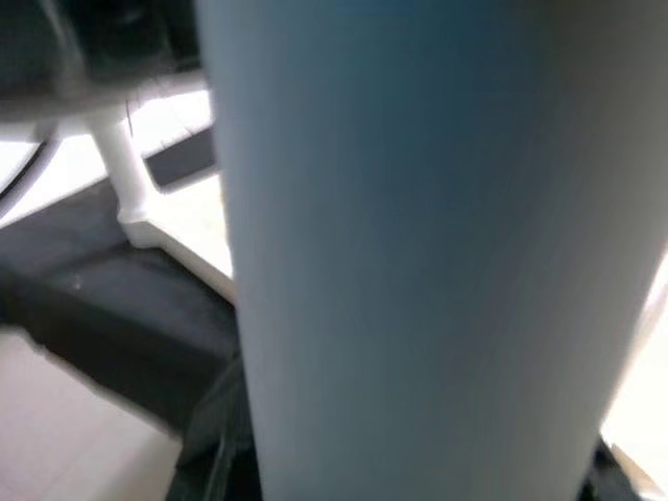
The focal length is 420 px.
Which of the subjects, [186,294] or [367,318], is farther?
[186,294]

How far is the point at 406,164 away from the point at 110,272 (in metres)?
0.452

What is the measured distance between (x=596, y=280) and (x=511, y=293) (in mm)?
10

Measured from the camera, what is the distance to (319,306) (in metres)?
0.052

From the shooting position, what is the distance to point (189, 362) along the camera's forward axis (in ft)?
1.137

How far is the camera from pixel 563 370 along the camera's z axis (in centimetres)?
5.2

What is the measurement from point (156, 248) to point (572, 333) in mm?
458

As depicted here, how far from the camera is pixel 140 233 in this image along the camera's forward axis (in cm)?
46.2

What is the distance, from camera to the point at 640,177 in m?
0.046

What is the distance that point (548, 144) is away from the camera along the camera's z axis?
4.3 centimetres

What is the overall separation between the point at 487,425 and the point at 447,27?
4.7 cm

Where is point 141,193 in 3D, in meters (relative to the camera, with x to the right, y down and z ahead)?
(-0.210, -0.063, 0.467)

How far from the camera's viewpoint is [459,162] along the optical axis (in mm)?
43

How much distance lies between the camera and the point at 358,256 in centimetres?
4.8

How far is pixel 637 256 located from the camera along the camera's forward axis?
0.049m

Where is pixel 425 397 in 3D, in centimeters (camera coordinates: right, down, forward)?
(1.2, 1.8, 5.3)

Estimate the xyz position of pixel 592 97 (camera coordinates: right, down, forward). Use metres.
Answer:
(0.026, -0.015, 0.042)

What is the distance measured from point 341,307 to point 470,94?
27mm

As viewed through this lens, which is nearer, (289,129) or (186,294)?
(289,129)
